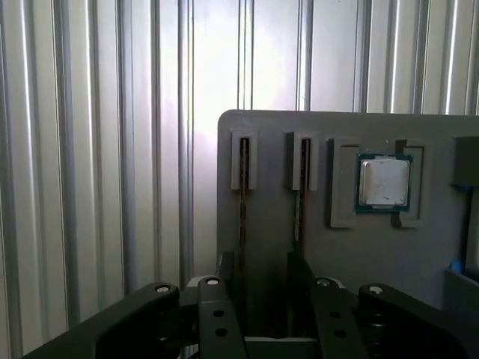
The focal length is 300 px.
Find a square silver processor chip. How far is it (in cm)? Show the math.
Position in the image: (385, 175)
Endpoints: (382, 207), (385, 157)
Span in the image = √((385 − 382)² + (207 − 157)²) = 50 px
Physical span ≈ 3.2 cm
Depth = focal length × physical span ÷ span in the image = 300 × 3.2 ÷ 50 = 19.2 cm
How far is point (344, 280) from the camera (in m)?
0.201
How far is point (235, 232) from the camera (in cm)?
19.3
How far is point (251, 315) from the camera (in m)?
0.200
